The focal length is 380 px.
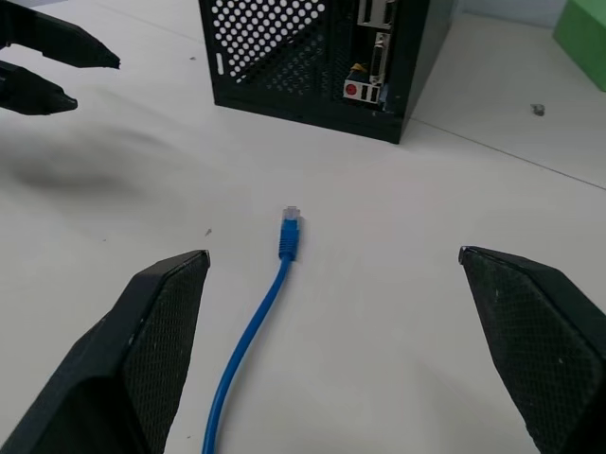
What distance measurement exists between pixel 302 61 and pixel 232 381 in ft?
0.82

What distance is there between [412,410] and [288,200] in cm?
15.4

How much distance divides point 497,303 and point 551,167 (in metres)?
0.27

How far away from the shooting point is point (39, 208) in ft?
0.82

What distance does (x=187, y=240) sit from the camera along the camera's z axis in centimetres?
23.0

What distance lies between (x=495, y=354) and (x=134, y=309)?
7.9 centimetres

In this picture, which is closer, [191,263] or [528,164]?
[191,263]

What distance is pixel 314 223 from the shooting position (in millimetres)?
244

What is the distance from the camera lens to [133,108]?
346 millimetres

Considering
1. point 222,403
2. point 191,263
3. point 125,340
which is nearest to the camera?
point 125,340

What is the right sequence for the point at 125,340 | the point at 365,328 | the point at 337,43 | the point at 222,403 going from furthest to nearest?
the point at 337,43
the point at 365,328
the point at 222,403
the point at 125,340

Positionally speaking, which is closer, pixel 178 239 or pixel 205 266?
pixel 205 266

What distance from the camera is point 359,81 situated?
0.30 metres

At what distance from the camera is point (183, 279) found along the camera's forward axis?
0.274 ft

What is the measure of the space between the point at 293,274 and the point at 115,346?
0.16 m

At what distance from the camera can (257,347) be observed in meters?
0.18

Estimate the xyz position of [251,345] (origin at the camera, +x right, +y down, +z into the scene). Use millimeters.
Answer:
(-23, 58, 182)

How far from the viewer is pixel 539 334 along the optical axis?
0.230ft

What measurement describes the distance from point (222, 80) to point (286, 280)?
0.723 feet

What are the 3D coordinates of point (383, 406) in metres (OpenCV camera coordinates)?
(0.036, 0.076, 0.156)

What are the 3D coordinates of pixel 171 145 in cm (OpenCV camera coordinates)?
(-10.5, -6.8, 30.9)

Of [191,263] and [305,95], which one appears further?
[305,95]

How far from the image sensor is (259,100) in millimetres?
346
